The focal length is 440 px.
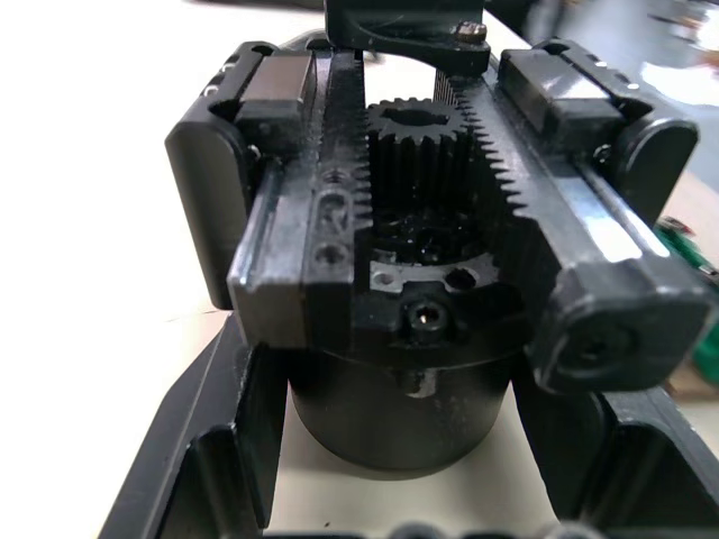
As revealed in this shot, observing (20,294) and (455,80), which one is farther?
(20,294)

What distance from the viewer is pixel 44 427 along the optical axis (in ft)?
0.301

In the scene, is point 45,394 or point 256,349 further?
point 45,394

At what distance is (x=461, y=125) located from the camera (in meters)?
0.064

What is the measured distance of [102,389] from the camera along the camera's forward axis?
9.9 cm

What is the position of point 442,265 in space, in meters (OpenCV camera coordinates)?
(0.011, 0.000, 0.059)

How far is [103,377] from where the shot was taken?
0.333 feet

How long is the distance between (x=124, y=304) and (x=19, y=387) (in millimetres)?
29

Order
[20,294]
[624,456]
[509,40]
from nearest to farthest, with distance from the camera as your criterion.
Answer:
1. [624,456]
2. [20,294]
3. [509,40]

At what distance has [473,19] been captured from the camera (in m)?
0.075

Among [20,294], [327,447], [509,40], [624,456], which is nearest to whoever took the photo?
[624,456]

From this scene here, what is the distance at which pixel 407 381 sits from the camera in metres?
0.061

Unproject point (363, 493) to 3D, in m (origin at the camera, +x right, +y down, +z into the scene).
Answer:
(0.001, 0.044, 0.085)

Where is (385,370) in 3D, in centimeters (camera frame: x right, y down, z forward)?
(0.4, 1.4, 6.2)

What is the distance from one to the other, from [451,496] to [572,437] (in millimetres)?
31

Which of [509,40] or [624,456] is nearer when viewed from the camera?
[624,456]

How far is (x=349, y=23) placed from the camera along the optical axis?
2.72 inches

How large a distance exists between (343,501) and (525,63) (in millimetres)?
81

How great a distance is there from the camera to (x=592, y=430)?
0.199 ft

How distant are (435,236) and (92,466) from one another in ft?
0.259

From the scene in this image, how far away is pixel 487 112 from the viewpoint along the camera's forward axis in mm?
62

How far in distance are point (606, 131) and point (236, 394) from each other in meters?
0.059

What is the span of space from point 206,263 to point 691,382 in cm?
11.1
